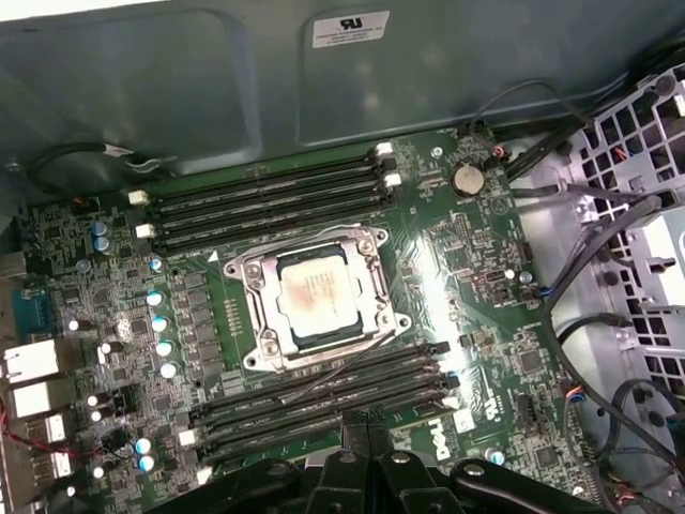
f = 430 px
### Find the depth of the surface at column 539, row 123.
around 31.3 cm

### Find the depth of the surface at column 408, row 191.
around 27.6 cm

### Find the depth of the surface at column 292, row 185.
around 26.4 cm

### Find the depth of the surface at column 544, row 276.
around 29.4 cm

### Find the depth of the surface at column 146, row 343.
around 24.2 cm

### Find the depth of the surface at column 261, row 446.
around 23.7 cm

